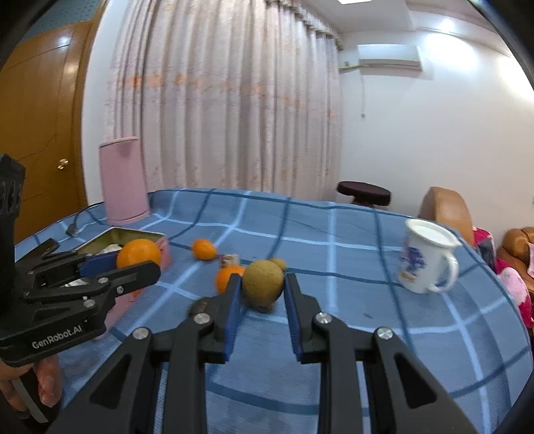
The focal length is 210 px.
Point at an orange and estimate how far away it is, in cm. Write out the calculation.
Position in the image: (219, 276)
Endpoints: (215, 286), (239, 265)
Apparent size = √((239 - 215)² + (286 - 265)²) = 32 px
Real size ≈ 4.0 cm
Depth = focal length × real size / apparent size = 210 × 4.0 / 32 = 26.2 cm
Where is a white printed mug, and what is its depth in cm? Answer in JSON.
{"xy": [429, 243], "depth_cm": 21.5}
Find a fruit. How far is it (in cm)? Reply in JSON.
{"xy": [138, 250], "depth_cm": 13.5}
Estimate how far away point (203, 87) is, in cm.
108.5
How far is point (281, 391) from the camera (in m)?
0.136
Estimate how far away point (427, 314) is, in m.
0.198
